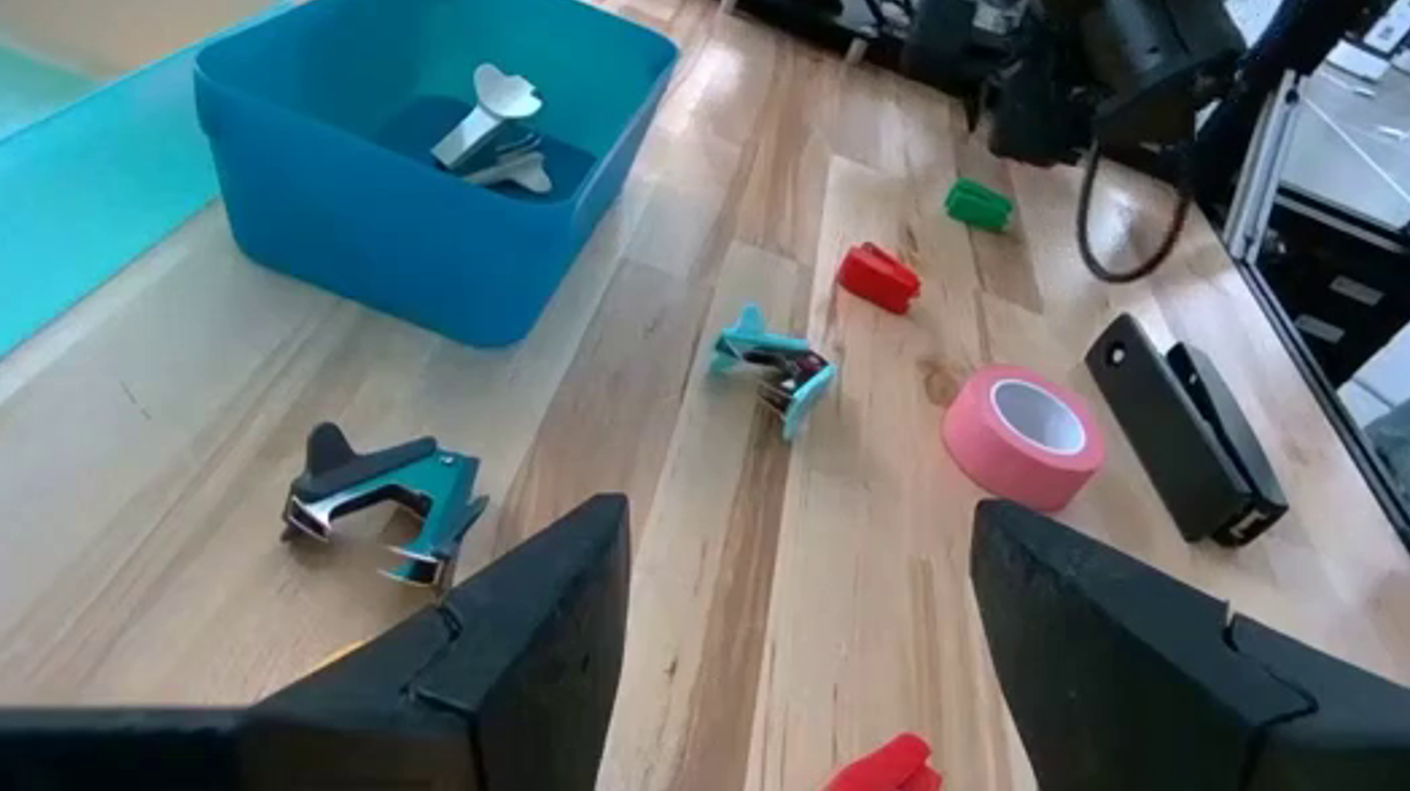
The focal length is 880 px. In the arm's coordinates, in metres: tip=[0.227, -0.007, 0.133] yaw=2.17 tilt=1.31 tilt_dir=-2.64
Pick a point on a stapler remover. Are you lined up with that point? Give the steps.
Stapler remover: pixel (493, 127)
Where the gripper would land if it went straight down: below the picture
Error right in the picture ≈ -0.091 m
Error up in the picture ≈ 0.292 m
Picture right, in the arm's axes = (cos(yaw), sin(yaw)) = (cos(2.17), sin(2.17)) = (-0.564, 0.826)
Picture up, in the arm's axes = (-sin(yaw), cos(yaw)) = (-0.826, -0.564)
Move = error right * picture right + error up * picture up = -0.091 * (-0.564, 0.826) + 0.292 * (-0.826, -0.564) = (-0.190, -0.240) m
New position = tip + move = (0.227, -0.007) + (-0.190, -0.240) = (0.037, -0.247) m
Distance to move = sqrt((-0.190)^2 + (-0.240)^2) = 0.306 m
Lined up (within 0.02 m)? 0.306 >= 0.02, so no
